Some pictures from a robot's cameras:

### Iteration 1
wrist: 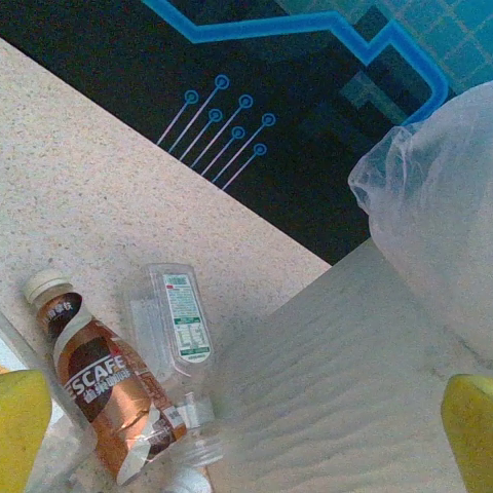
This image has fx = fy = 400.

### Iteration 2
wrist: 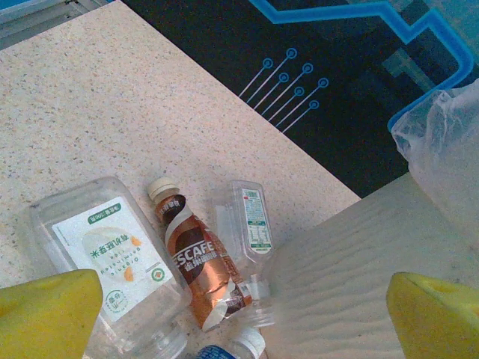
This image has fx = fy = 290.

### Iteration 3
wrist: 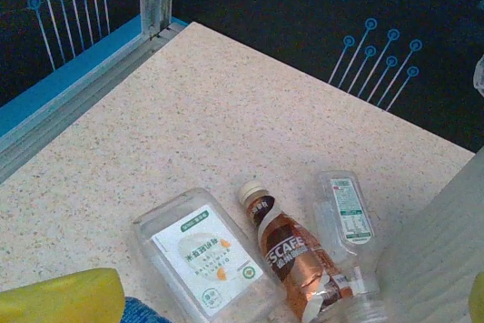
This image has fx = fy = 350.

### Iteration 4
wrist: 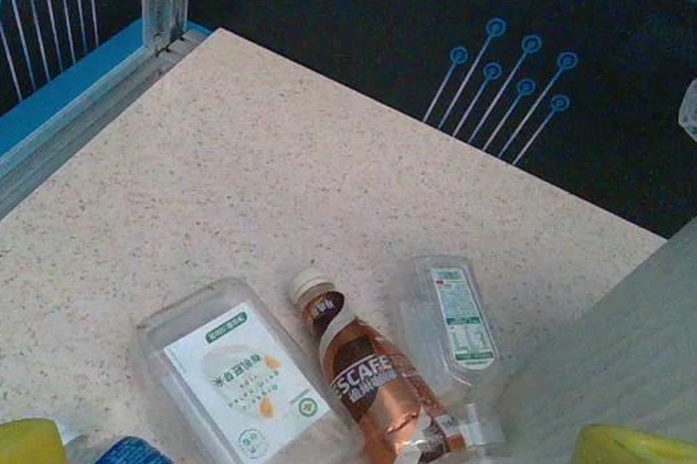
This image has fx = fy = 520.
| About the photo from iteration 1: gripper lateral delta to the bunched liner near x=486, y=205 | 109 millimeters to the right |
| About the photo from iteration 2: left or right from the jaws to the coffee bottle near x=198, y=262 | Left |
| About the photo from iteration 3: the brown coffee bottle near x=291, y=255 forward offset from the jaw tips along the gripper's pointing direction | 189 millimeters |
